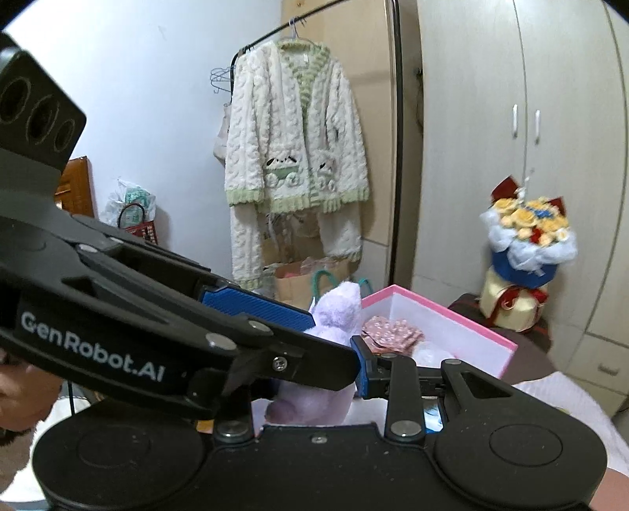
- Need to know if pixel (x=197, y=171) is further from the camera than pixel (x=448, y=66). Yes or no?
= Yes
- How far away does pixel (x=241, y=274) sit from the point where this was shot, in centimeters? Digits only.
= 107.6
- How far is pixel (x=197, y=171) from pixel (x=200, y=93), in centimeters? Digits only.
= 41.8
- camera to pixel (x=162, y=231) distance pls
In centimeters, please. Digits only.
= 132.6
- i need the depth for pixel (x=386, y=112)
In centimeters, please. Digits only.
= 100.9
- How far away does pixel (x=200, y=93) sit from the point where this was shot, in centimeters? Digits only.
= 116.6
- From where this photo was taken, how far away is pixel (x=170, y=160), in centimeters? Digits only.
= 121.7
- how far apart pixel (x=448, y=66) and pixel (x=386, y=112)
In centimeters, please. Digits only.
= 35.0
